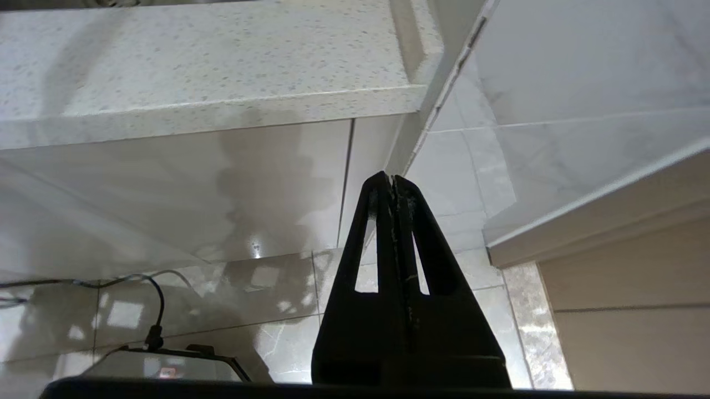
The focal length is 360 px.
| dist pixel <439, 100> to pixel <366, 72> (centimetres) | 6.3 |
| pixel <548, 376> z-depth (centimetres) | 100.4 |
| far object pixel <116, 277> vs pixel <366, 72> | pixel <116, 277> |
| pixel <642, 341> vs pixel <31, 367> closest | pixel <642, 341> |
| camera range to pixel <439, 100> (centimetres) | 29.1 |
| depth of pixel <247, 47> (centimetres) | 28.9 |
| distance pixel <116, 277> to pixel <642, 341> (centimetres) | 133.6 |
